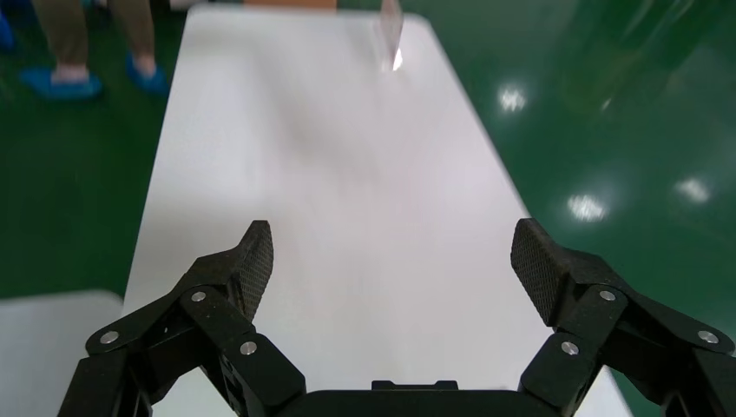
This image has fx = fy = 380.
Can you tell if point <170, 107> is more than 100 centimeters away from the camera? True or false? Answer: False.
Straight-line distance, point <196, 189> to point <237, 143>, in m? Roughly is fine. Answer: About 0.11 meters.
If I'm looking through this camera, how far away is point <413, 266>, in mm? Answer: About 512 millimeters.
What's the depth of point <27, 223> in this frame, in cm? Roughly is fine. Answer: About 132 centimeters.
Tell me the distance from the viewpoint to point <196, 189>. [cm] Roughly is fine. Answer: About 56 centimeters.
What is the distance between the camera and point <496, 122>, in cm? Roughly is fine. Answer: About 197 centimeters.
